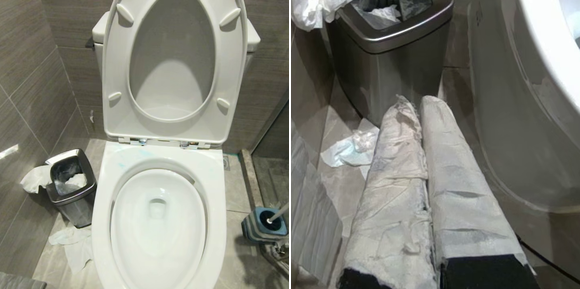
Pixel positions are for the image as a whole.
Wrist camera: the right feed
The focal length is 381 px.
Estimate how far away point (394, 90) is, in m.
0.708
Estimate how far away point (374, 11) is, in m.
0.761
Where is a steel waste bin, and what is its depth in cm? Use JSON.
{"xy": [388, 32], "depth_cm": 58.2}
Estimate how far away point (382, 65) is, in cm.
63.2
